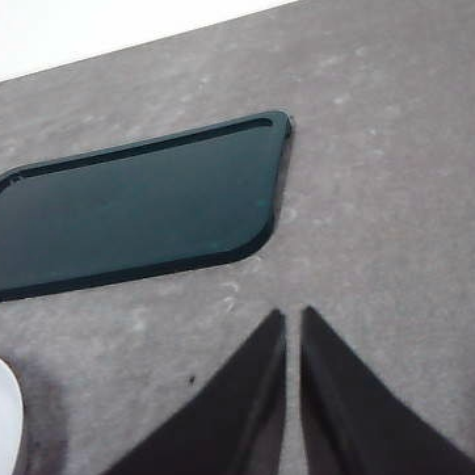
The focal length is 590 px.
remaining TCP advance to the dark tray at pixel 109,211? (Unit: inches) A rough figure will do. Number only.
11
Is the dark tray at pixel 109,211 located at the right of the gripper, in this picture? (Y/N)
N.
